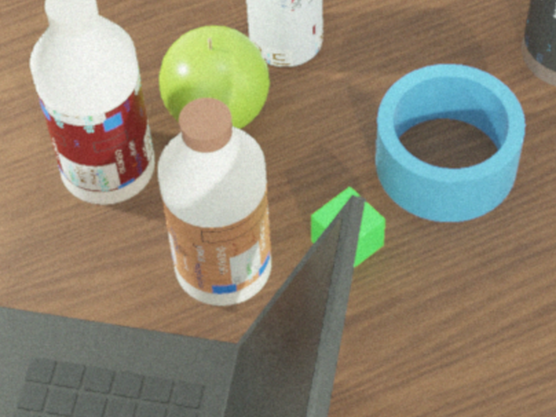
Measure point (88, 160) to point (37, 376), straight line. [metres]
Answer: 0.144 m
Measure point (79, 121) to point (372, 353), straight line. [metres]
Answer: 0.236 m
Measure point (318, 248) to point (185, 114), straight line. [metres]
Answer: 0.115 m
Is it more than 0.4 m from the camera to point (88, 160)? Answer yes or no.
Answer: Yes
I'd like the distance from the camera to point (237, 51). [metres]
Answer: 0.931 m
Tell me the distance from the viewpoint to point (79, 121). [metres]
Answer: 0.867 m
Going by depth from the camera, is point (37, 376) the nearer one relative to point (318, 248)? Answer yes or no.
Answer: No
